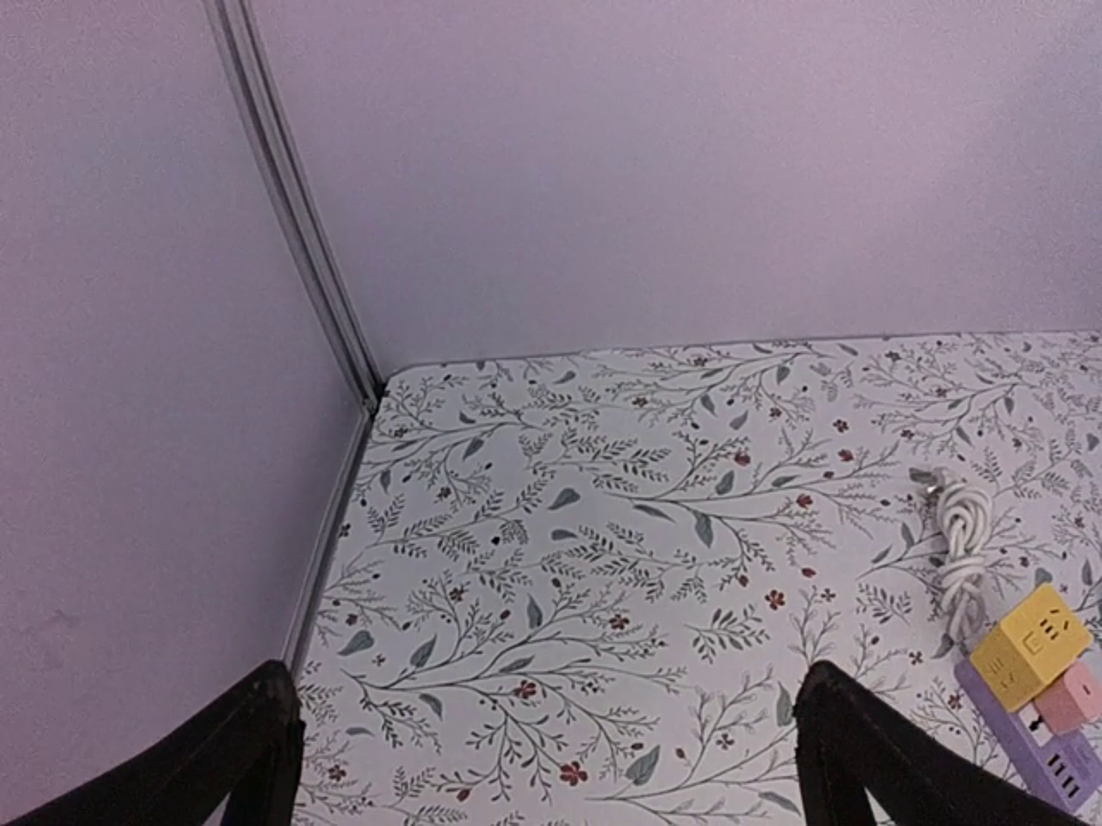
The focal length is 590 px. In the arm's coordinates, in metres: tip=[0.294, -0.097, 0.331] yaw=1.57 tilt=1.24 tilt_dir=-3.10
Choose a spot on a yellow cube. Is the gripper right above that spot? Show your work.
Yellow cube: at (1023, 671)
Where the gripper would land: below the picture
Error right in the picture ≈ 0.289 m
Error up in the picture ≈ 0.042 m
Picture right, in the arm's axes = (cos(yaw), sin(yaw)) = (cos(1.57), sin(1.57)) = (0.001, 1.000)
Picture up, in the arm's axes = (-sin(yaw), cos(yaw)) = (-1.000, 0.001)
Move = error right × picture right + error up × picture up = 0.289 × (0.001, 1.000) + 0.042 × (-1.000, 0.001) = (-0.042, 0.289) m
Goal = tip + move = (0.294, -0.097) + (-0.042, 0.289) = (0.252, 0.192) m
Length of the move = √((-0.042)² + 0.289²) = 0.292 m
Lined up (within 0.02 m)? 0.292 ≥ 0.02, so no
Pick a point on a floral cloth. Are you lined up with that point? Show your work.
Floral cloth: at (603, 558)
Where the gripper would land: below the picture
Error right in the picture ≈ 0.009 m
Error up in the picture ≈ 0.229 m
Picture right, in the arm's axes = (cos(yaw), sin(yaw)) = (cos(1.57), sin(1.57)) = (0.001, 1.000)
Picture up, in the arm's axes = (-sin(yaw), cos(yaw)) = (-1.000, 0.001)
Move = error right × picture right + error up × picture up = 0.009 × (0.001, 1.000) + 0.229 × (-1.000, 0.001) = (-0.229, 0.009) m
Goal = tip + move = (0.294, -0.097) + (-0.229, 0.009) = (0.065, -0.088) m
Length of the move = √((-0.229)² + 0.009²) = 0.229 m
Lined up (within 0.02 m)? 0.229 ≥ 0.02, so no
